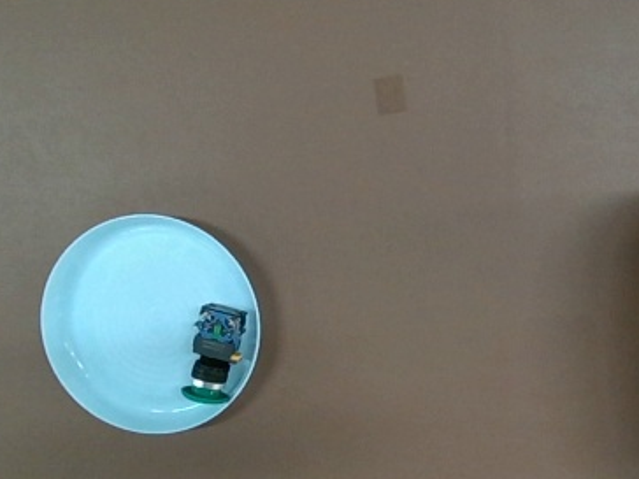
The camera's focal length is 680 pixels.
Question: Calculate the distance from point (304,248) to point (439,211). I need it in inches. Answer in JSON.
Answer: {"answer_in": 5}

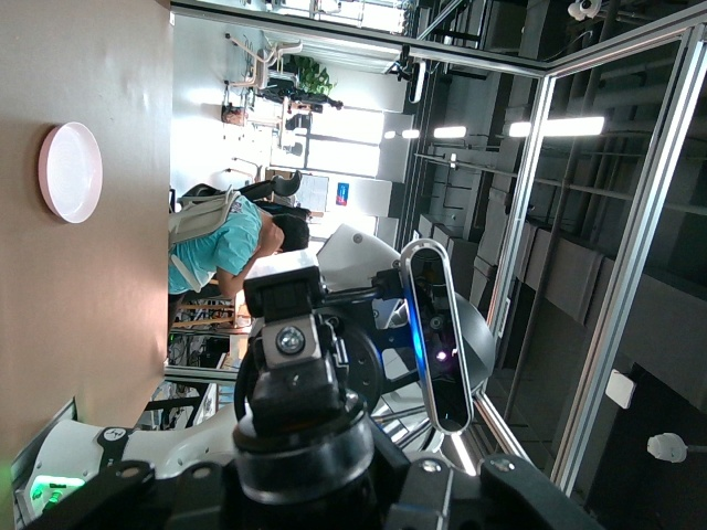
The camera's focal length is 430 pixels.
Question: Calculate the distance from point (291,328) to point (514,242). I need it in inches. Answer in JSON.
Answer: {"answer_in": 57}

